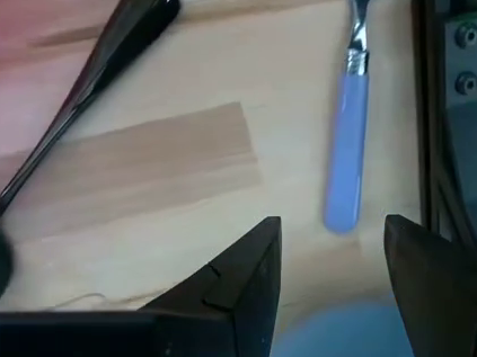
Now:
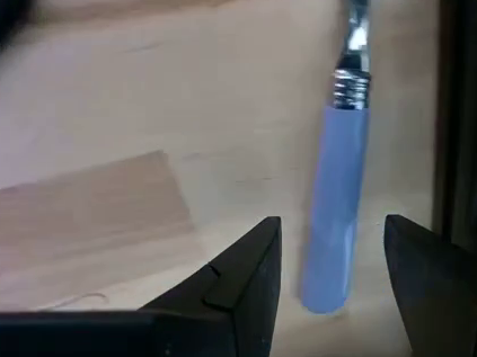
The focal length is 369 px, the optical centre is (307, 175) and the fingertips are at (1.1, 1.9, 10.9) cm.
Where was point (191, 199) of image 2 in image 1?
[255, 136]
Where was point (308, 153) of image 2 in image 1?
[330, 105]
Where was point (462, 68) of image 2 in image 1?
[425, 46]
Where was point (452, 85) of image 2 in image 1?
[422, 59]
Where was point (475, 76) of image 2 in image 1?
[432, 49]
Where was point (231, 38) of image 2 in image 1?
[284, 31]
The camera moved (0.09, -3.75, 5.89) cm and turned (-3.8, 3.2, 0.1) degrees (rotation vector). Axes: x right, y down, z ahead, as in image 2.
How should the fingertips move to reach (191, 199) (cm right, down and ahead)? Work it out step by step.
Match in image 1: (255, 136)
Lens distortion: small
Without the rotation = (255, 136) rotated by (3.8, -3.2, -0.1) degrees = (233, 111)
Parallax in y = 111 - 199 = -88 px
Pixels from centre = 111 - 175 = -64 px
Depth = (focal length × move down - pixels from centre × move ahead) / parallax = (369 × (-3.75) - (-64) × 5.89) / (-88) = (-1383.75 - (-376.96)) / (-88) = -1006.79 / (-88) = 11.4 cm
Right of the camera = (x - centre x) × depth / focal length = (191 - 307) × 11.4 / 369 = -3.6 cm
Down from the camera = (y - centre y) × depth / focal length = (199 - 175) × 11.4 / 369 = 0.7 cm
Offset = (right, down, depth) - fingertips = (-3.6, 0.7, 11.4) - (1.1, 1.9, 10.9) = (-4.7, -1.2, 0.5) cm
Is that point where the fingertips would close? maybe
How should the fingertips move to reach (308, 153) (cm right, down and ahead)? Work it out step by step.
Match in image 1: (330, 105)
Lens distortion: small
Without the rotation = (330, 105) rotated by (3.8, -3.2, -0.1) degrees = (309, 79)
Parallax in y = 79 - 153 = -74 px
Pixels from centre = 79 - 175 = -96 px
Depth = (focal length × move down - pixels from centre × move ahead) / parallax = (369 × (-3.75) - (-96) × 5.89) / (-74) = (-1383.75 - (-565.44)) / (-74) = -818.31 / (-74) = 11.1 cm
Right of the camera = (x - centre x) × depth / focal length = (308 - 307) × 11.1 / 369 = 0.0 cm
Down from the camera = (y - centre y) × depth / focal length = (153 - 175) × 11.1 / 369 = -0.7 cm
Offset = (right, down, depth) - fingertips = (0.0, -0.7, 11.1) - (1.1, 1.9, 10.9) = (-1.1, -2.6, 0.2) cm
Is that point where the fingertips would close? no
